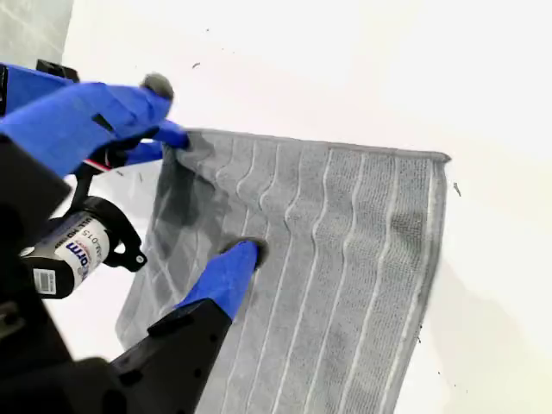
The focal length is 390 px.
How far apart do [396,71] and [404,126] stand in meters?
0.04

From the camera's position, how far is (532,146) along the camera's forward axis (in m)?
0.20

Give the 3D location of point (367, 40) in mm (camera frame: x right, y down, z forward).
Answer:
(57, -107, 253)

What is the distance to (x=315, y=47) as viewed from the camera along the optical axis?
27.6 centimetres

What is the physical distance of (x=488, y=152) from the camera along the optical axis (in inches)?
8.34

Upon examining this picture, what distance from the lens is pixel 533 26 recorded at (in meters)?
0.20

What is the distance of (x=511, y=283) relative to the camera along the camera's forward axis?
20.2 centimetres

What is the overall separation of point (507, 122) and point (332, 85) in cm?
11.1

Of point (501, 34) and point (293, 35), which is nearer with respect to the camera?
point (501, 34)

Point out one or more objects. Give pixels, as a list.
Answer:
- towel [345, 276]

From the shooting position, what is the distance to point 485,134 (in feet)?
0.70

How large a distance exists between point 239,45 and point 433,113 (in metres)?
0.17

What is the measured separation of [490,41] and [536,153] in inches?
2.52

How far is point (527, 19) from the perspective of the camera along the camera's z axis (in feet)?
0.65

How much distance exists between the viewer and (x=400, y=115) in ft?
0.79

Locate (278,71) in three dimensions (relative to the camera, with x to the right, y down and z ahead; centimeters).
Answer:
(-0.1, -10.2, 29.4)

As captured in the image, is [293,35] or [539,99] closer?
[539,99]

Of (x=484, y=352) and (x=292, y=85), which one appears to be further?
(x=292, y=85)
